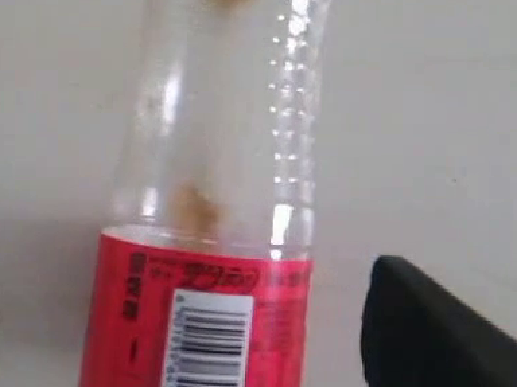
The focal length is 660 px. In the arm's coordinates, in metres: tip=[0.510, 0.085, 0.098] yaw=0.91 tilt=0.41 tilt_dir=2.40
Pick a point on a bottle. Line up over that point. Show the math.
Bottle: pixel (214, 237)
Spot straight below the gripper: (173, 265)
Error right in the image ~ 0.015 m
Error up in the image ~ 0.002 m
Image right, in the arm's axes = (cos(yaw), sin(yaw)) = (cos(0.91), sin(0.91)) = (0.614, 0.790)
Image up, in the arm's axes = (-sin(yaw), cos(yaw)) = (-0.790, 0.614)
Move = error right * image right + error up * image up = 0.015 * (0.614, 0.790) + 0.002 * (-0.790, 0.614) = (0.008, 0.013) m
New position = tip + move = (0.510, 0.085) + (0.008, 0.013) = (0.518, 0.098) m
Length of the move = sqrt(0.008**2 + 0.013**2) = 0.015 m
Already lined up (within 0.02 m)? 0.015 < 0.02, so yes
